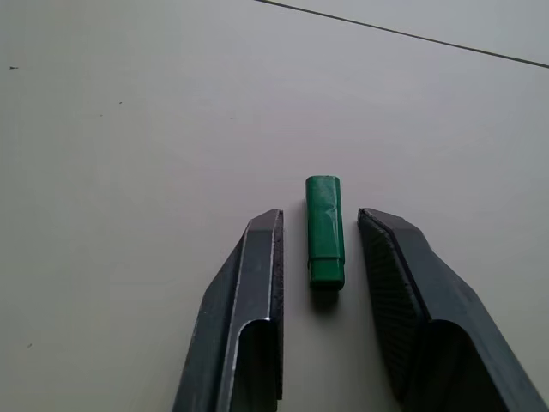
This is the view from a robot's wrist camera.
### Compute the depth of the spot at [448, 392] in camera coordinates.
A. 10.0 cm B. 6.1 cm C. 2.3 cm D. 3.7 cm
B

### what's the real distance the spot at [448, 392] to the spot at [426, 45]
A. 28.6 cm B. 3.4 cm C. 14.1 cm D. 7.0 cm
C

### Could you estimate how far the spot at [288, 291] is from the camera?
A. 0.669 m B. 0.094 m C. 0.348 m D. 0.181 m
B

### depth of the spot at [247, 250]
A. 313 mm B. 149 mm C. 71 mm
C

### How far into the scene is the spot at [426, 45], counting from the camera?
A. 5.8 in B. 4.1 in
A

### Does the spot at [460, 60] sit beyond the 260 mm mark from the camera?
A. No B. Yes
A

